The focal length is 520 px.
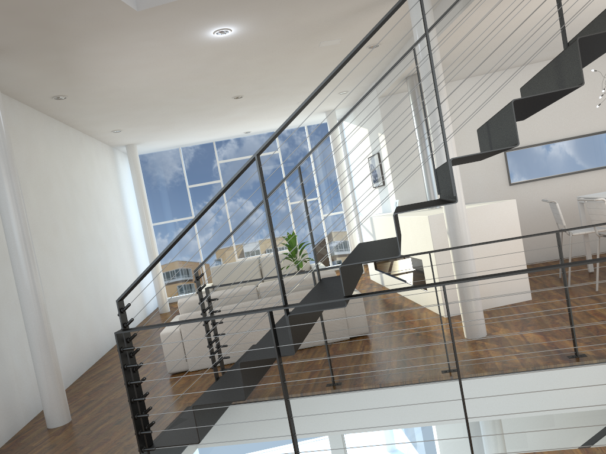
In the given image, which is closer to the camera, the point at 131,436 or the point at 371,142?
the point at 131,436

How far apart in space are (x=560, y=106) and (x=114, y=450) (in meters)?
5.52

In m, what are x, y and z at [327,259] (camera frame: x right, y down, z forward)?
(0.41, 0.32, 8.66)

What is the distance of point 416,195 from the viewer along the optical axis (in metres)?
6.16

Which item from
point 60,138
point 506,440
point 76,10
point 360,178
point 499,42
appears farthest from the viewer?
point 360,178

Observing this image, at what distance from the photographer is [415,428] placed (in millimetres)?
3902

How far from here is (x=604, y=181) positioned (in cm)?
577

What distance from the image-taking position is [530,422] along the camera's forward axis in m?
3.74

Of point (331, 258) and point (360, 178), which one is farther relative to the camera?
point (331, 258)

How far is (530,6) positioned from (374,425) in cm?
307

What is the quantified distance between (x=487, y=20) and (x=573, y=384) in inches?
103

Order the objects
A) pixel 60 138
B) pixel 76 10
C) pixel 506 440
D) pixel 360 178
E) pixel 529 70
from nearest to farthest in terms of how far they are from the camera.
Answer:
pixel 76 10, pixel 506 440, pixel 60 138, pixel 529 70, pixel 360 178

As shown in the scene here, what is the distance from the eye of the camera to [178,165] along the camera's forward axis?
330 inches

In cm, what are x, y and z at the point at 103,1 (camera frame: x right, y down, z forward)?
(-110, -132, 289)

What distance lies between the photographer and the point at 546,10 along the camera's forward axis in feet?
12.8

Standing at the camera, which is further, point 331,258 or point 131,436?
point 331,258

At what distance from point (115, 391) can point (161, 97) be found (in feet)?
9.17

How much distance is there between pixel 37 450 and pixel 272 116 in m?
5.20

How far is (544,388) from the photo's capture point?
2.87 meters

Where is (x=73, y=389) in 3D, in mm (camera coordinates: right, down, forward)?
(-1841, 1191, 4200)

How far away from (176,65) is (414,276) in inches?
110

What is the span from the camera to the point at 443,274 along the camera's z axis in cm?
426

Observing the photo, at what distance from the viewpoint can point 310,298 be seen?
2438mm
